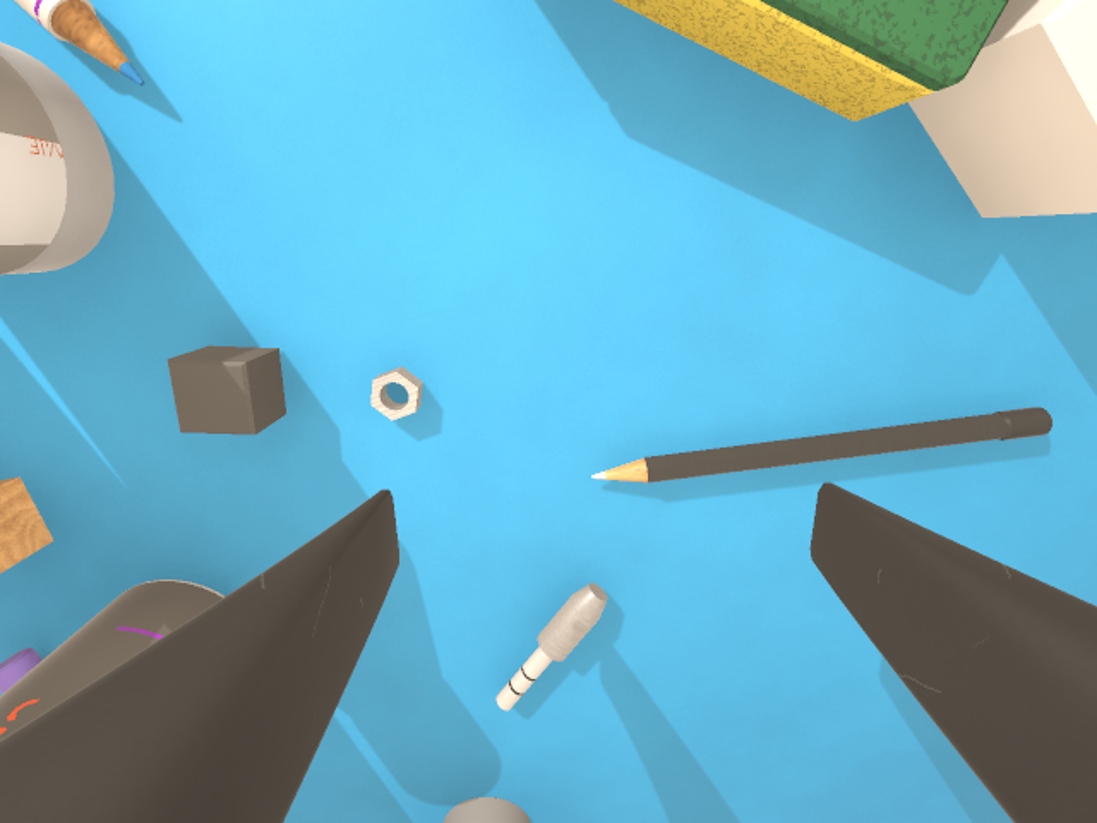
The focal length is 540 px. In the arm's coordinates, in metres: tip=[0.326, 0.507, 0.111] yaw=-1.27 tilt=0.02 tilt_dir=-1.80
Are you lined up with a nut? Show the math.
Nut: pixel (386, 402)
Spot straight below the gripper: (583, 428)
Offset right in the picture ≈ -0.058 m
Offset up in the picture ≈ 0.011 m
Picture right, in the arm's axes = (cos(yaw), sin(yaw)) = (cos(-1.27), sin(-1.27)) = (0.296, -0.955)
Picture up, in the arm's axes = (-sin(yaw), cos(yaw)) = (0.955, 0.296)
Move = offset right × picture right + offset up × picture up = -0.058 × (0.296, -0.955) + 0.011 × (0.955, 0.296) = (-0.007, 0.059) m
Target = tip + move = (0.326, 0.507) + (-0.007, 0.059) = (0.319, 0.566) m
Length of the move = √((-0.007)² + 0.059²) = 0.059 m
Lined up (within 0.02 m)? 0.059 ≥ 0.02, so no
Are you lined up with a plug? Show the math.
Plug: pixel (556, 640)
Spot straight below the gripper: (583, 428)
Offset right in the picture ≈ -0.010 m
Offset up in the picture ≈ -0.069 m
Picture right, in the arm's axes = (cos(yaw), sin(yaw)) = (cos(-1.27), sin(-1.27)) = (0.296, -0.955)
Picture up, in the arm's axes = (-sin(yaw), cos(yaw)) = (0.955, 0.296)
Move = offset right × picture right + offset up × picture up = -0.010 × (0.296, -0.955) + (-0.069) × (0.955, 0.296) = (-0.069, -0.011) m
Target = tip + move = (0.326, 0.507) + (-0.069, -0.011) = (0.257, 0.496) m
Length of the move = √((-0.069)² + (-0.011)²) = 0.070 m
Lined up (within 0.02 m)? 0.070 ≥ 0.02, so no
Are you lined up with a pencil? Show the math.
Pencil: pixel (835, 446)
Spot straight below the gripper: (583, 428)
Offset right in the picture ≈ 0.074 m
Offset up in the picture ≈ -0.005 m
Picture right, in the arm's axes = (cos(yaw), sin(yaw)) = (cos(-1.27), sin(-1.27)) = (0.296, -0.955)
Picture up, in the arm's axes = (-sin(yaw), cos(yaw)) = (0.955, 0.296)
Move = offset right × picture right + offset up × picture up = 0.074 × (0.296, -0.955) + (-0.005) × (0.955, 0.296) = (0.017, -0.072) m
Target = tip + move = (0.326, 0.507) + (0.017, -0.072) = (0.343, 0.435) m
Length of the move = √(0.017² + (-0.072)²) = 0.074 m
Lined up (within 0.02 m)? 0.074 ≥ 0.02, so no
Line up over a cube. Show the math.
Cube: pixel (227, 390)
Spot straight below the gripper: (583, 428)
Offset right in the picture ≈ -0.093 m
Offset up in the picture ≈ 0.020 m
Picture right, in the arm's axes = (cos(yaw), sin(yaw)) = (cos(-1.27), sin(-1.27)) = (0.296, -0.955)
Picture up, in the arm's axes = (-sin(yaw), cos(yaw)) = (0.955, 0.296)
Move = offset right × picture right + offset up × picture up = -0.093 × (0.296, -0.955) + 0.020 × (0.955, 0.296) = (-0.008, 0.095) m
Target = tip + move = (0.326, 0.507) + (-0.008, 0.095) = (0.318, 0.602) m
Length of the move = √((-0.008)² + 0.095²) = 0.095 m
Lined up before moving (within 0.02 m)? 0.095 ≥ 0.02, so no
